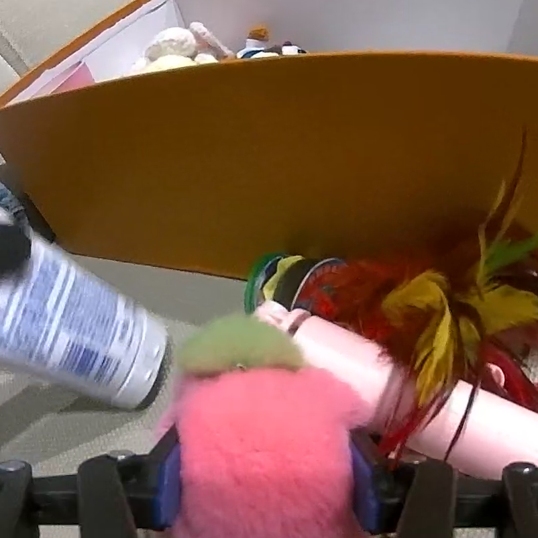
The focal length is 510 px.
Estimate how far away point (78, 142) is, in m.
0.217
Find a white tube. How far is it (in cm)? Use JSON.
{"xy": [55, 325], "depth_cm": 16.8}
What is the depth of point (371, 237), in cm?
18.8
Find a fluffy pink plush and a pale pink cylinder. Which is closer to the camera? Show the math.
Fluffy pink plush: pixel (262, 434), depth ~ 10.5 cm
Pale pink cylinder: pixel (512, 441), depth ~ 13.4 cm
Compare the depths: 10.5 < 13.4
Closer to the camera: fluffy pink plush
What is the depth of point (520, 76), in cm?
11.2
